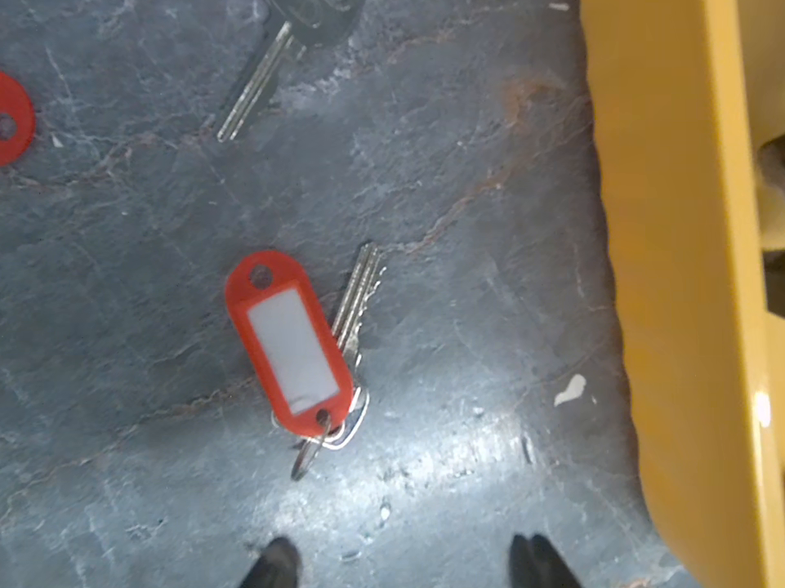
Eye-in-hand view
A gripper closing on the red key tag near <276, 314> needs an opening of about 2.1 centimeters.
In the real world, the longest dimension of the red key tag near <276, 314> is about 4.9 centimeters.
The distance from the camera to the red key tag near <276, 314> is 14.5 centimeters.
